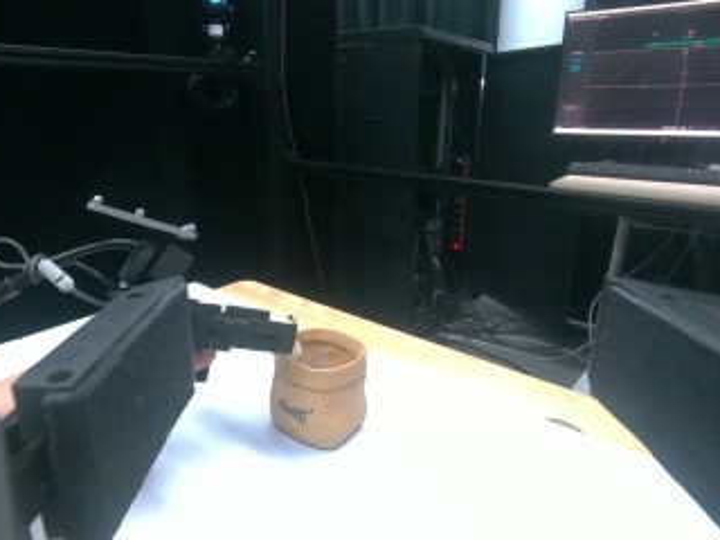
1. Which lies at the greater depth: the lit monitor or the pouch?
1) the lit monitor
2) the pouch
1)
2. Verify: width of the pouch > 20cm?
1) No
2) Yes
1)
